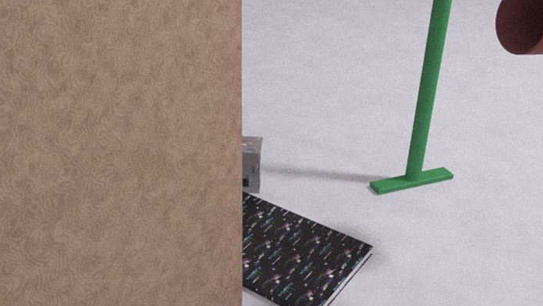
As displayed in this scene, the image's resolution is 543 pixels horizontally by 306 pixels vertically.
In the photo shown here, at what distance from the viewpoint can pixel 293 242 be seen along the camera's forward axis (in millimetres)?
812

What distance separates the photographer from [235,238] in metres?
0.654

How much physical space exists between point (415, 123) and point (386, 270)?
0.272 metres

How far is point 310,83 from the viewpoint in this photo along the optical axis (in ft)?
4.610

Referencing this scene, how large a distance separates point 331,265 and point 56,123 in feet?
1.563

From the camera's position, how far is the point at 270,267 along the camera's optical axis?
30.05 inches

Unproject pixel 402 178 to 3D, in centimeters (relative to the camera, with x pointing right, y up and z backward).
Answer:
(23.6, -4.5, -98.4)

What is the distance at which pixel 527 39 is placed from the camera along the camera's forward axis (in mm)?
694

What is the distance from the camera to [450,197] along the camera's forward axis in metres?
0.956

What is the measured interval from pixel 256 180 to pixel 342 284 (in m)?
0.261

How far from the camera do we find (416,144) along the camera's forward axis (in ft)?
3.087

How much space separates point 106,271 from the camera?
49.3 centimetres

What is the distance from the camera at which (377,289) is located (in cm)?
75.1

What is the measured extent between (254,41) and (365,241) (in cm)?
100.0

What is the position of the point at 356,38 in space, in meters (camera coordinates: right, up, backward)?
(0.272, 0.368, -1.748)

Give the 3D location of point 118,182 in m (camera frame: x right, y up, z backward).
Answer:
(-0.132, -0.025, -0.470)
